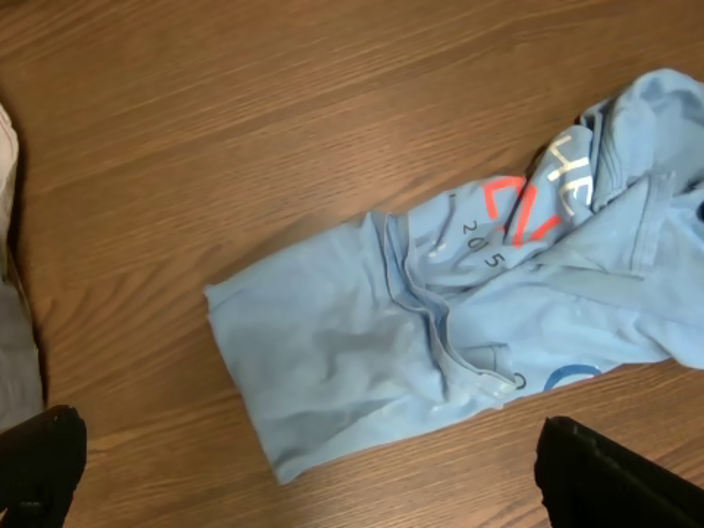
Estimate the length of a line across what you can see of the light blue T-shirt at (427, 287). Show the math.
Actual size: about 38.9 cm
Endpoints: (219, 342), (697, 217)
Size in the image = sqrt((697 - 219)^2 + (342 - 217)^2) = 494 px
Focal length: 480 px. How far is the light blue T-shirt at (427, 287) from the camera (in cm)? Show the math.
Depth = focal length * actual size / size in the image = 480 * 38.9 / 494 = 37.8 cm
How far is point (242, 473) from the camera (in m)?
0.395
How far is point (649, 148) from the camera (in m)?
0.375
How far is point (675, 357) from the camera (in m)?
0.361
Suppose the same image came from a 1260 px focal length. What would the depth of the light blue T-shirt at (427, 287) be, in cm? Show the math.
Depth = focal length * actual size / size in the image = 1260 * 38.9 / 494 = 99.2 cm
